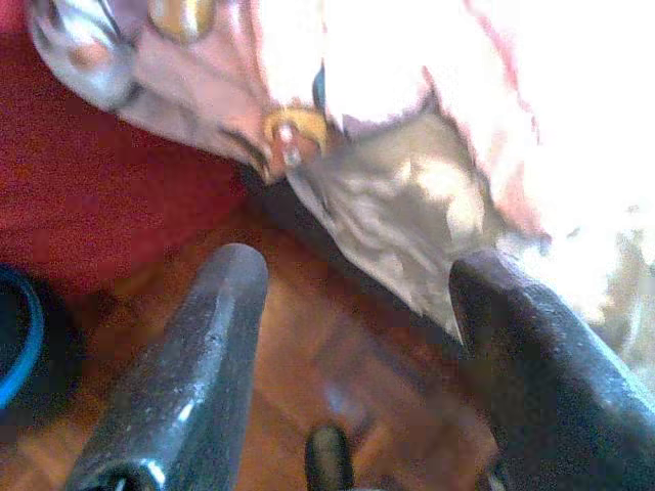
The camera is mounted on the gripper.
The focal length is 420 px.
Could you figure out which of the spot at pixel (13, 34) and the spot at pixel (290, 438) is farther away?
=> The spot at pixel (290, 438).
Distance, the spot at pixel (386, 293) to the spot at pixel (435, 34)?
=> Approximately 37.7 centimetres.
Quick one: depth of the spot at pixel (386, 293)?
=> Approximately 60.7 centimetres.
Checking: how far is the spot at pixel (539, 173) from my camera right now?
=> Approximately 30.2 centimetres.
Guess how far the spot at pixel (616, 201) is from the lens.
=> Approximately 32.4 centimetres.
